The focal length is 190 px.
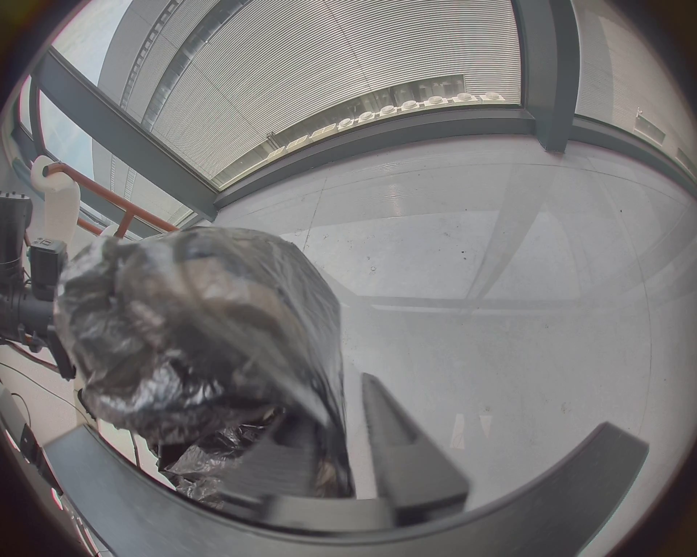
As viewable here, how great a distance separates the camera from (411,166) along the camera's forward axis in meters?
0.423

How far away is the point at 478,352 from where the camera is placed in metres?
0.233

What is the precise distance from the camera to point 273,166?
65.0cm

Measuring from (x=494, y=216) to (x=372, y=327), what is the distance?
0.312m

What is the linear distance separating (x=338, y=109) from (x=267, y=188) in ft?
1.359

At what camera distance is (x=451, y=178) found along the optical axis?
0.359 metres

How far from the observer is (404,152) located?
1.488 feet

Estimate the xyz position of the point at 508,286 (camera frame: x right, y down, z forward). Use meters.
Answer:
(0.256, 0.011, 0.243)

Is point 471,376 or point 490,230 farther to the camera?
point 490,230

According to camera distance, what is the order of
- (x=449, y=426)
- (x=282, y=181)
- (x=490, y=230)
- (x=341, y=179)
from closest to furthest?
1. (x=449, y=426)
2. (x=490, y=230)
3. (x=341, y=179)
4. (x=282, y=181)

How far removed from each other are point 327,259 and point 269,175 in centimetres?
50.3

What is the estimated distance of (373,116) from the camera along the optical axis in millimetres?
467

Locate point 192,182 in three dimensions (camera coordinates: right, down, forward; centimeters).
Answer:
(-80.6, -50.4, 74.2)

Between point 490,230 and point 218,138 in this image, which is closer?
point 490,230

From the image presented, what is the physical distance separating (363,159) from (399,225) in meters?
0.296

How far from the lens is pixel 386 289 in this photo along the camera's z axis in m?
0.336

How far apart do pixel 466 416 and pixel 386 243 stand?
32.9 cm

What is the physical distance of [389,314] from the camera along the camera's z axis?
316mm

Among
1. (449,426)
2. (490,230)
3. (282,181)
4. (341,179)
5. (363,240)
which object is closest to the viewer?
(449,426)

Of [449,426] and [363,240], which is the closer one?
[449,426]

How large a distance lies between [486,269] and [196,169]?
1.242 m

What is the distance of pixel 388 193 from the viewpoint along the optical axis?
1.375 ft

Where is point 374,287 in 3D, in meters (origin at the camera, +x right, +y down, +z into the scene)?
(0.050, 0.015, 0.347)
